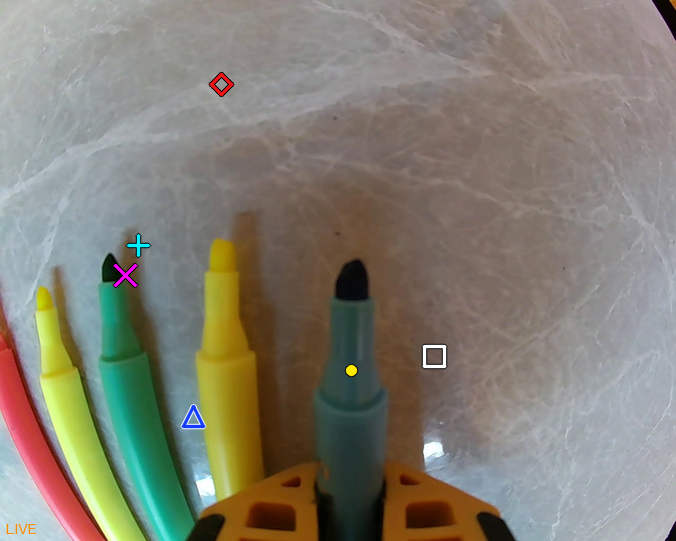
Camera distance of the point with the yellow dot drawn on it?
about 6.7 centimetres
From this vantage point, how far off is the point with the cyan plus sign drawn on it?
about 8.2 centimetres
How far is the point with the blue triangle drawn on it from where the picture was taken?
about 8.9 centimetres
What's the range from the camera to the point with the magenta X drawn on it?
about 8.3 centimetres
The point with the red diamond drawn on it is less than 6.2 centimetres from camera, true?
no
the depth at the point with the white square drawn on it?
about 8.9 centimetres
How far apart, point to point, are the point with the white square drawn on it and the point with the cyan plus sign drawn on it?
about 8.4 centimetres
